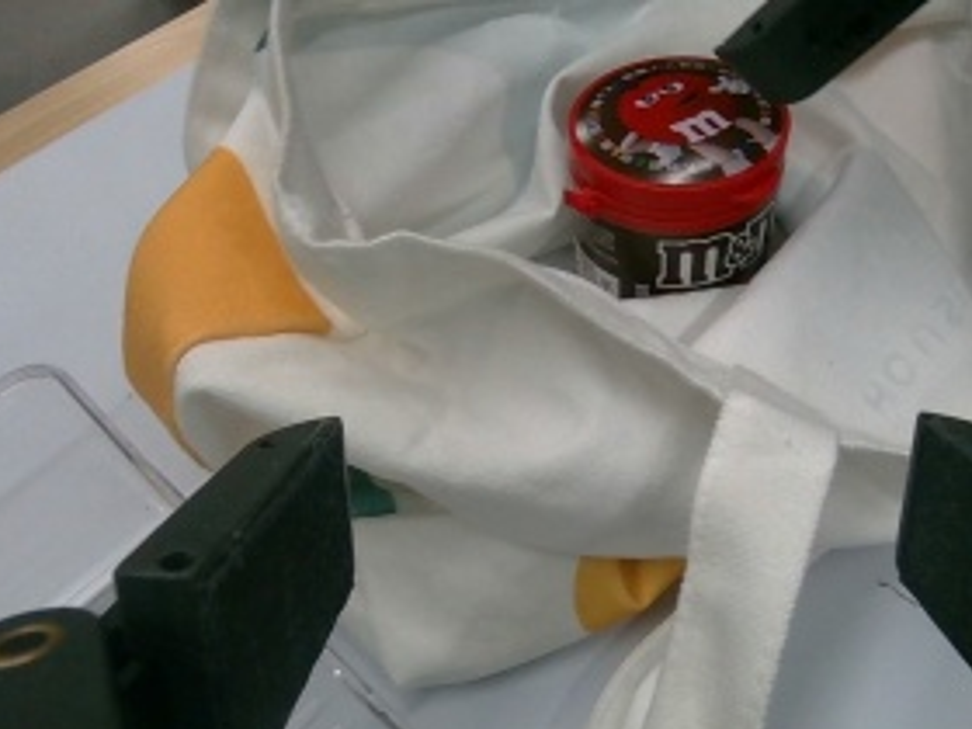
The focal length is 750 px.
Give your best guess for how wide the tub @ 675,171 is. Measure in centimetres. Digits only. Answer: 5.9
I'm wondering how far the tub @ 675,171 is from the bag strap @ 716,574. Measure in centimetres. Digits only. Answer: 11.4
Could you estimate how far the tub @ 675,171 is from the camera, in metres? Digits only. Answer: 0.201
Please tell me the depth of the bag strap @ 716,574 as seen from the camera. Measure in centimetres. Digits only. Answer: 13.7
